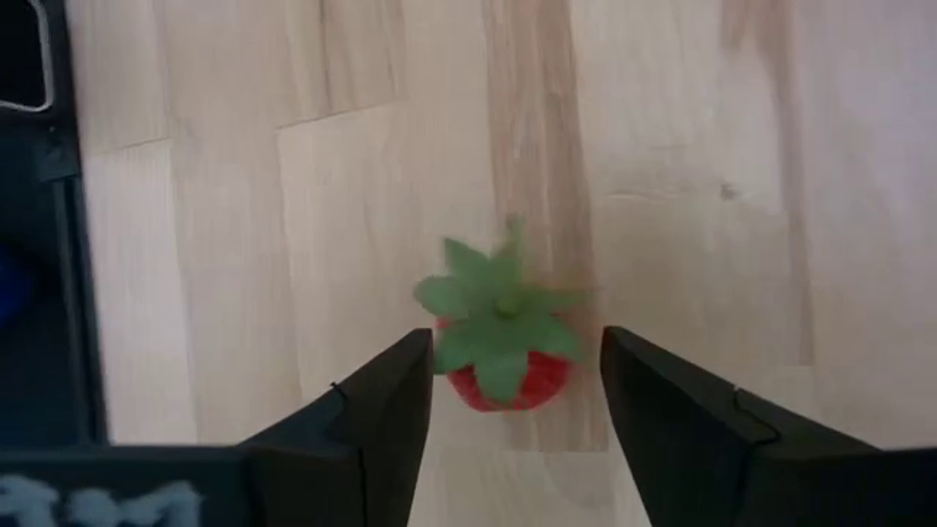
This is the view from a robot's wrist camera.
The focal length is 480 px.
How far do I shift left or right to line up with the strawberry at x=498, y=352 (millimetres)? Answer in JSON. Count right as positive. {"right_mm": -4}
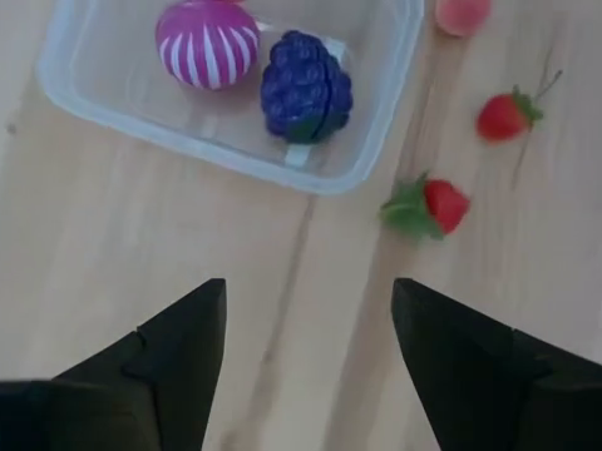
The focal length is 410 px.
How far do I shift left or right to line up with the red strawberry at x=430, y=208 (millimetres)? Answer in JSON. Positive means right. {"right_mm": 75}
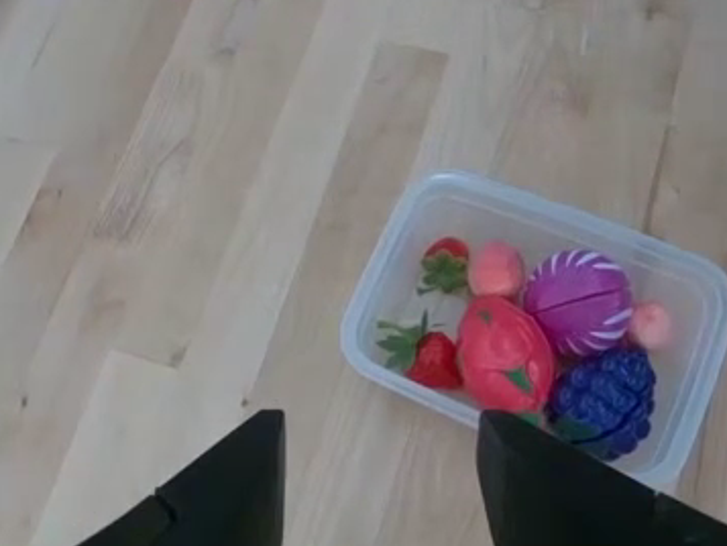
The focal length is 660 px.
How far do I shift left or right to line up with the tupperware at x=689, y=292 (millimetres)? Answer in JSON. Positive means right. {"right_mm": 174}
